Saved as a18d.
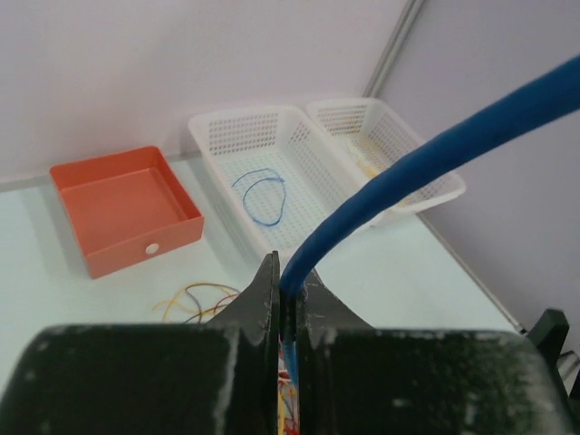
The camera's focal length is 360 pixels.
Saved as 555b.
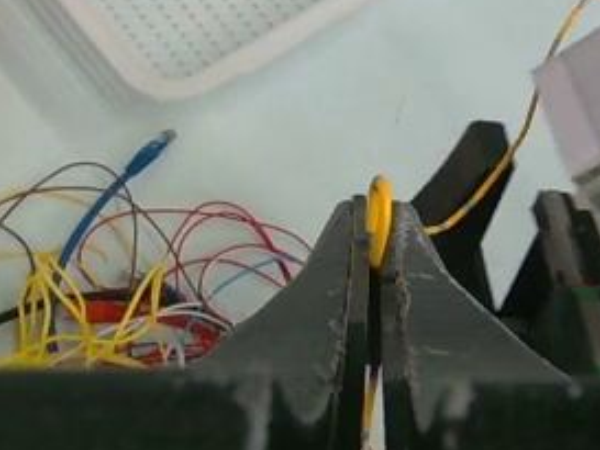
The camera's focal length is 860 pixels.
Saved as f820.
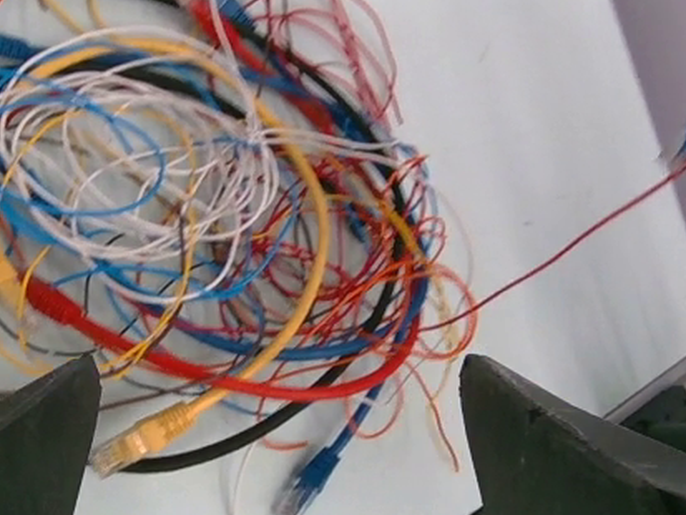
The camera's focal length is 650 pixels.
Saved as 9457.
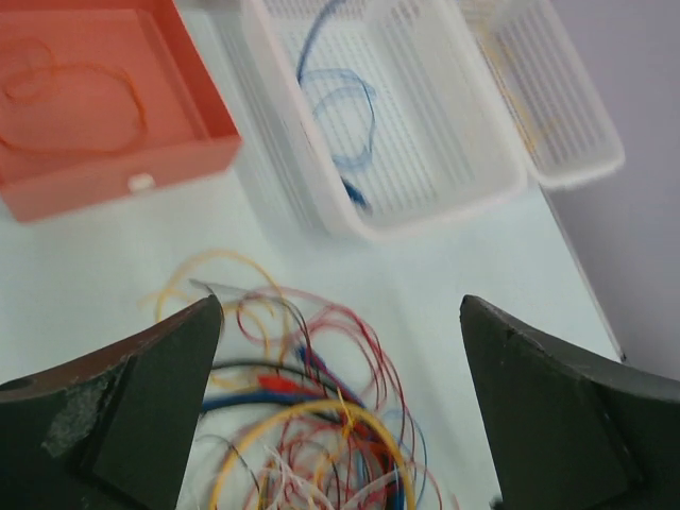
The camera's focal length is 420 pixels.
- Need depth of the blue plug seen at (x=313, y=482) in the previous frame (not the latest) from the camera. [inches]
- About 12.8 in
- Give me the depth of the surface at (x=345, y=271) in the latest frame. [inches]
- About 17.9 in
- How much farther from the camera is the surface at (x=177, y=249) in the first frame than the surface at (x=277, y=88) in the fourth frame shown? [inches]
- 7.9 in
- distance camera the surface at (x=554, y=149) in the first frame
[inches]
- About 25.4 in
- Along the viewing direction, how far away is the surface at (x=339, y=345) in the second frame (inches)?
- About 3.4 in
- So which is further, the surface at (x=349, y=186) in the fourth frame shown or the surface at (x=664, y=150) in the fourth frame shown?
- The surface at (x=664, y=150) in the fourth frame shown
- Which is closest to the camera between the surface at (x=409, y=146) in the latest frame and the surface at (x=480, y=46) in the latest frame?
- The surface at (x=409, y=146) in the latest frame
